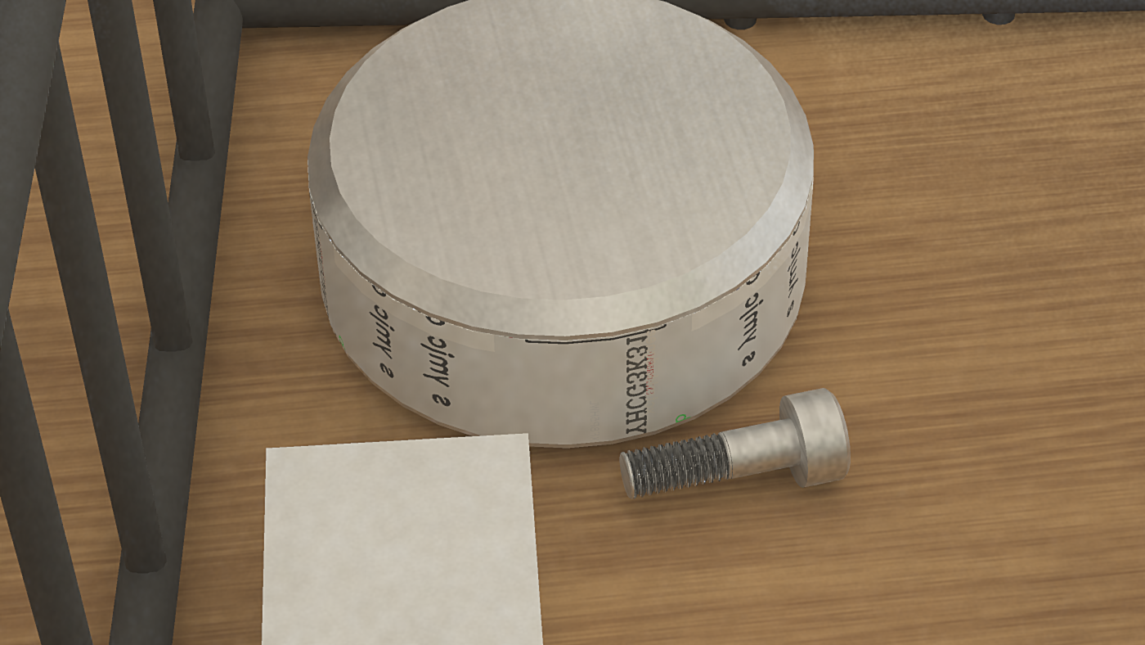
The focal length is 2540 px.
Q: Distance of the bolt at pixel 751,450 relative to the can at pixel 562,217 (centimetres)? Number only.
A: 4.8
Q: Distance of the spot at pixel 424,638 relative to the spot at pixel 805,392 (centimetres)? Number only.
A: 9.2
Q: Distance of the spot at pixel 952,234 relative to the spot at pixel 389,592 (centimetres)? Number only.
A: 14.8
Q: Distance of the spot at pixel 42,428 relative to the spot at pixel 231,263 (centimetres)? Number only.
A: 4.8
